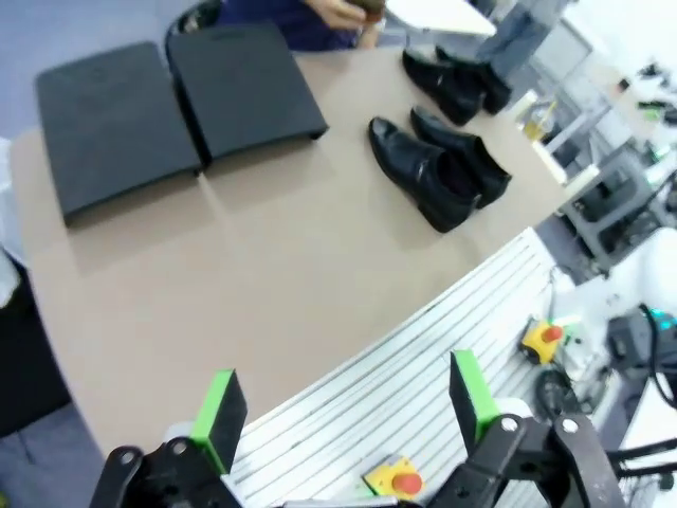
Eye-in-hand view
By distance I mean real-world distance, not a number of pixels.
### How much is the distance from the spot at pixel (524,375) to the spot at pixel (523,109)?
The distance is about 101.8 centimeters.

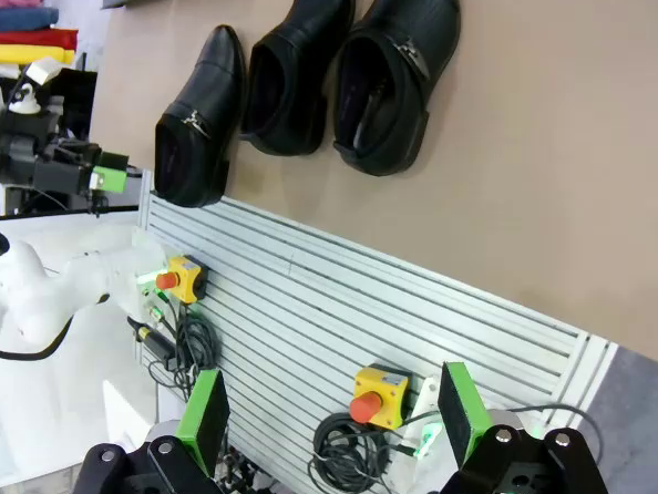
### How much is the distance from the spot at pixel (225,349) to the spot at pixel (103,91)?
The distance is about 67.0 centimeters.

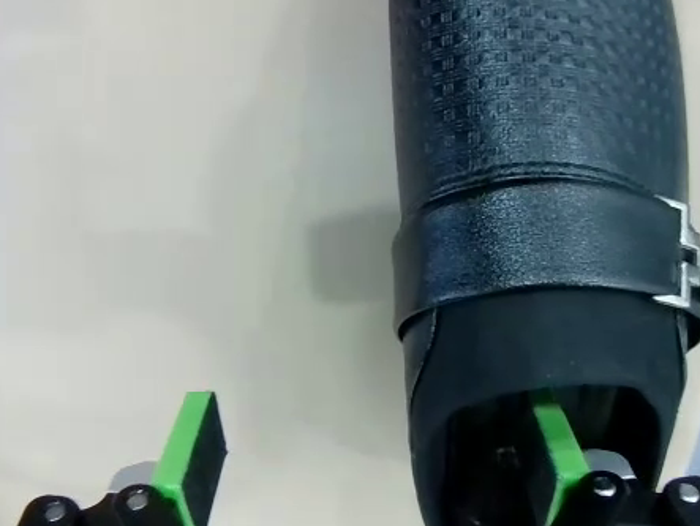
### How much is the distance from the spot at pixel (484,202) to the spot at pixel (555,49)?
The distance is about 3.8 centimeters.

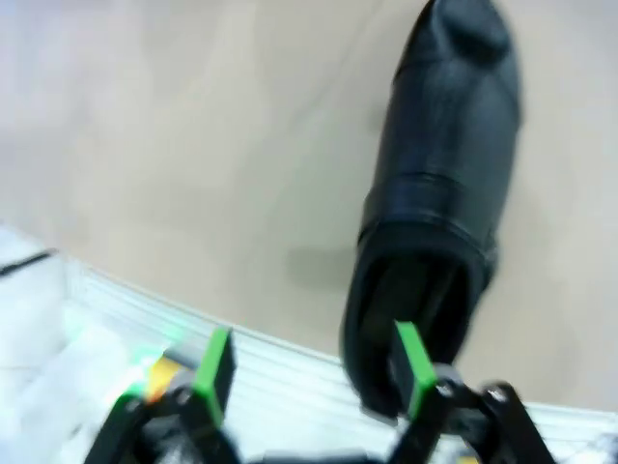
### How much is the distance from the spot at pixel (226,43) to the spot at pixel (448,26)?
The distance is about 16.1 centimeters.

